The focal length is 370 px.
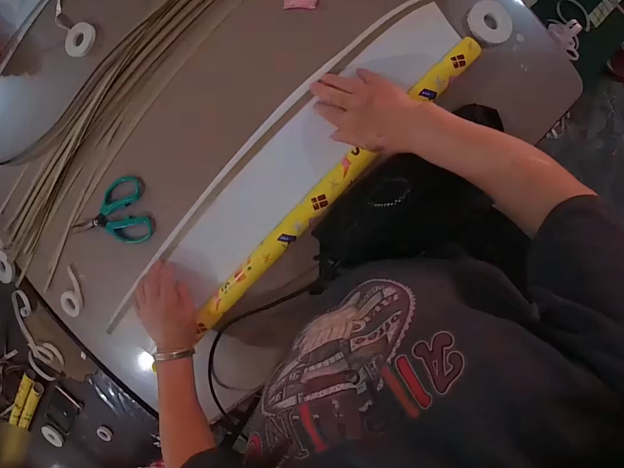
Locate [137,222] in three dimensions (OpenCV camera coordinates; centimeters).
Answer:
(-26.0, -1.6, 49.7)

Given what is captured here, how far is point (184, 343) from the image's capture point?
1.635 ft

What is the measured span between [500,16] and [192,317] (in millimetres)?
627

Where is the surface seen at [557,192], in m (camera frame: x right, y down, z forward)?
(0.223, -0.036, 0.276)

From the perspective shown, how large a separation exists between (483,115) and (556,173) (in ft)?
0.604

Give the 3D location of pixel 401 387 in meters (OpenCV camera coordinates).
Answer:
(0.055, 0.098, 0.212)

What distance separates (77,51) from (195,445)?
590mm

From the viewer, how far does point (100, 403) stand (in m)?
0.619

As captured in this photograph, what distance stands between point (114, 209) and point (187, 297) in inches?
6.93

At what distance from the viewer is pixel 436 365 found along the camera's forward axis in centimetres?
20.2

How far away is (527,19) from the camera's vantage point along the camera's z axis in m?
0.402

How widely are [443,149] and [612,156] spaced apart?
132.4 centimetres

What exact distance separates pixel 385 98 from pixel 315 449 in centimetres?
34.1

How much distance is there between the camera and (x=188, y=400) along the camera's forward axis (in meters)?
0.433

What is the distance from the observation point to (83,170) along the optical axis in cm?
49.1

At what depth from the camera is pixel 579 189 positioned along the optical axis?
0.863 feet

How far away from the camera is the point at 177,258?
1.694ft

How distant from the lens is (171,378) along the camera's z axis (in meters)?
0.443
